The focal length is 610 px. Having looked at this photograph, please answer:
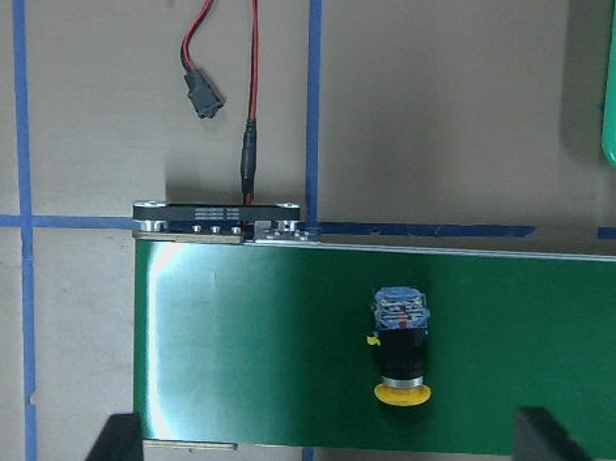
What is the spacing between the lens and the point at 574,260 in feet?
1.472

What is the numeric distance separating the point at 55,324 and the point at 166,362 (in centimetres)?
13.2

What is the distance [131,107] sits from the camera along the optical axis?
1.597 feet

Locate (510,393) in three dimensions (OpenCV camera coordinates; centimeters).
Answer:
(14.7, 11.9, 45.6)

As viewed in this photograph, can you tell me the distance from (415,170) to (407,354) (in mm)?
154

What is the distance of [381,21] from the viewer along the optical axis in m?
0.486

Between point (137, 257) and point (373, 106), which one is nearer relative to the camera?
point (137, 257)

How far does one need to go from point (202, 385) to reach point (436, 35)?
329mm

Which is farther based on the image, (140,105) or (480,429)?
(140,105)

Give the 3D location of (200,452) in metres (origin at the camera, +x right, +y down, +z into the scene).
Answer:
(-0.093, 0.192, 0.529)

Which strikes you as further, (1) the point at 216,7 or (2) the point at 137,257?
(1) the point at 216,7

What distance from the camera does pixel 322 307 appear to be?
44.3cm

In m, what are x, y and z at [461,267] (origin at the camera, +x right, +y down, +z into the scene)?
(0.110, 0.026, 0.444)

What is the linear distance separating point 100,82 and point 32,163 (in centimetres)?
8.8

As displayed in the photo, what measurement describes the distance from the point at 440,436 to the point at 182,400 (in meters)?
0.191

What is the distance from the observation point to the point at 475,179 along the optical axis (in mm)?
507

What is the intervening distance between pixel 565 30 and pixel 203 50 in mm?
292

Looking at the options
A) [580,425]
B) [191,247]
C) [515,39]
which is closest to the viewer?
[191,247]

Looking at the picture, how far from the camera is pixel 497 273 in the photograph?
1.463 feet

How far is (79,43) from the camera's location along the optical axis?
47.8 centimetres

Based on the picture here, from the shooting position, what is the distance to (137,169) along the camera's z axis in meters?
0.494

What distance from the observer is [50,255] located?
1.644ft

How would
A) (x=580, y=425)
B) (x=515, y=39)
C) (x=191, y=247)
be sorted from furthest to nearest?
(x=515, y=39) > (x=580, y=425) > (x=191, y=247)
